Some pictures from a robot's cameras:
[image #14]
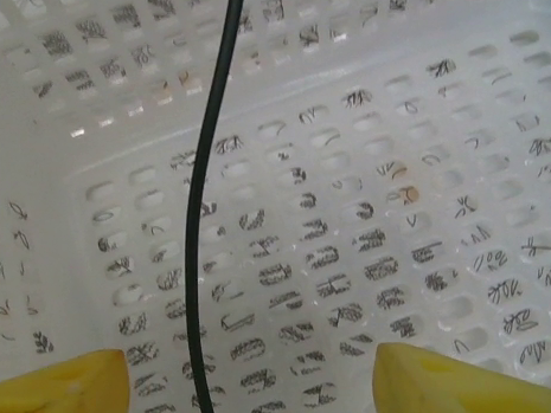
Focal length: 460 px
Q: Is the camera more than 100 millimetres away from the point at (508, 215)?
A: yes
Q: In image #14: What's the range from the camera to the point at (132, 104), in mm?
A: 155
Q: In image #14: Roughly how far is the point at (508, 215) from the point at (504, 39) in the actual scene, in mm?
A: 63
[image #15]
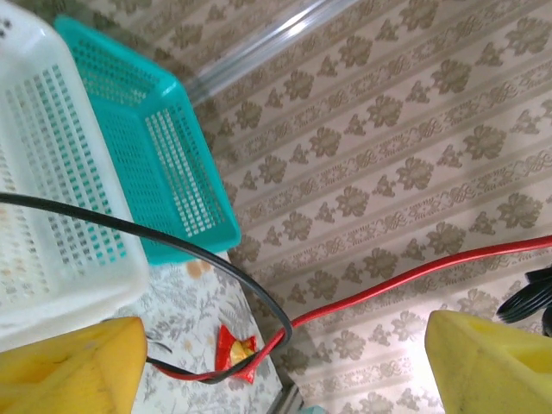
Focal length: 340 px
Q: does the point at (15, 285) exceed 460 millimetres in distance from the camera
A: no
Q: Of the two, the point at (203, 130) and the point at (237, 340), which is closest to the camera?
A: point at (237, 340)
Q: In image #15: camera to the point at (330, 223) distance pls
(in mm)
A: 730
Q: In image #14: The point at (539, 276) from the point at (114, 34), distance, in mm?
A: 148
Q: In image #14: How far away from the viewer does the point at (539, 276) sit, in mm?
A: 146
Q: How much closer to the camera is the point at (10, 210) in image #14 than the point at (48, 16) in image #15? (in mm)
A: 348
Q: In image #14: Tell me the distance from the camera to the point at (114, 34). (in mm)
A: 134
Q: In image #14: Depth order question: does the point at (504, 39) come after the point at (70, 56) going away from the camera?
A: yes
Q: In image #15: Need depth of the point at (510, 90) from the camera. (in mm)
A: 607
